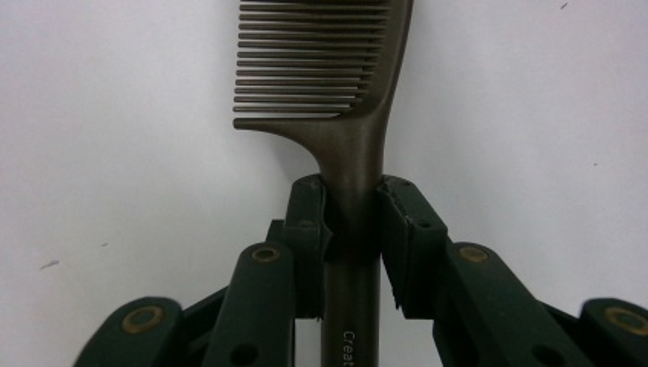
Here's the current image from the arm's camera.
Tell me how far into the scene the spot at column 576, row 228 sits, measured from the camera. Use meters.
0.141 meters
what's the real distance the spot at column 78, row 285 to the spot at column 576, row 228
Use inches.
7.8 inches
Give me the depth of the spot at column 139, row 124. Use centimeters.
11.4 centimeters
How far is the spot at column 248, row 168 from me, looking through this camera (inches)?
4.7 inches
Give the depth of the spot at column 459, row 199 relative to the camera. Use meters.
0.133 meters
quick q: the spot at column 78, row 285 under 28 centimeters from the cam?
yes
